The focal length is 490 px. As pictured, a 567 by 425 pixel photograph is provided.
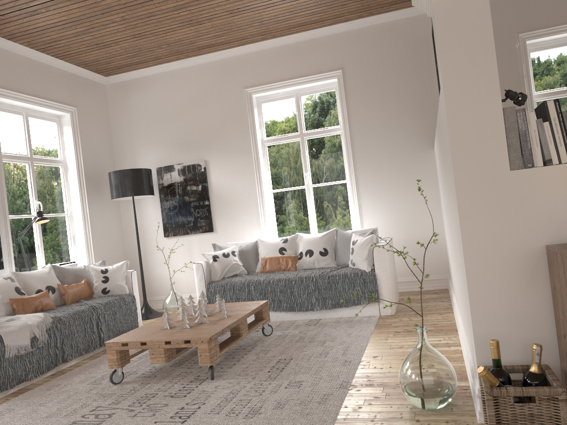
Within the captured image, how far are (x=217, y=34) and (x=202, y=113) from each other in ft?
3.47

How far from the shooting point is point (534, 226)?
2.09 metres

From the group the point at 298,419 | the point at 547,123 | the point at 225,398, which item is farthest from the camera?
the point at 225,398

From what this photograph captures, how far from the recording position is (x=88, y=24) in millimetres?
4805

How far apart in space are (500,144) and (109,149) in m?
5.44

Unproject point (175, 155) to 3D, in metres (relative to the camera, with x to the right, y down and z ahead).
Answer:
(-1.38, -0.73, 6.28)

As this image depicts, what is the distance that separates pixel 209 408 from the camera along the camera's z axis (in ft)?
8.81

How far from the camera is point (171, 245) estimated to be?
6325mm

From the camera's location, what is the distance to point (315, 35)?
5.69 metres

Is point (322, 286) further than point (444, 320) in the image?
Yes

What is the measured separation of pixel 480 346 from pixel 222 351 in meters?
1.69

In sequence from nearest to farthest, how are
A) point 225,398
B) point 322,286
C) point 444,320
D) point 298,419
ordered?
point 298,419, point 225,398, point 444,320, point 322,286

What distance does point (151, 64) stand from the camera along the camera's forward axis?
6169mm

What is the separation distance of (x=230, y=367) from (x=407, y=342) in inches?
49.6

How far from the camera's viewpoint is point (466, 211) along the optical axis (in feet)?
7.09

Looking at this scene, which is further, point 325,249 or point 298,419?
point 325,249

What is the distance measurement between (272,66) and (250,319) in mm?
2995

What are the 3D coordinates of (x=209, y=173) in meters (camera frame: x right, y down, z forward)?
(-0.93, -0.49, 6.15)

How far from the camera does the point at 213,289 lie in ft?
16.0

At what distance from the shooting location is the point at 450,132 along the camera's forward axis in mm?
2173

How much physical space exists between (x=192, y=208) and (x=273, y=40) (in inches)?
89.4

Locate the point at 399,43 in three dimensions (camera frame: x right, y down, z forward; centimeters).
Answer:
(129, -188, 545)
